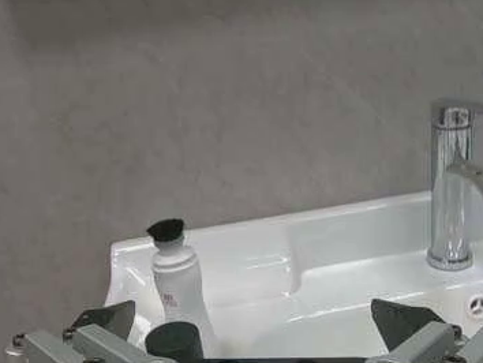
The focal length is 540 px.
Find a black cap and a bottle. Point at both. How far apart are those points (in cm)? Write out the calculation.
Black cap: pixel (165, 229), depth ≈ 45.0 cm
Bottle: pixel (175, 262), depth ≈ 44.2 cm
Gap in the image plane ≈ 2.8 cm
Depth gap = 45.0 - 44.2 = 0.8 cm
Total distance = √(gap in the image plane² + depth gap²) = √(2.8² + 0.8²) = 2.9 cm
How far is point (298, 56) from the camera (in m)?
0.619
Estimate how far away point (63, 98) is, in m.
0.615
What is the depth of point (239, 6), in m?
0.600
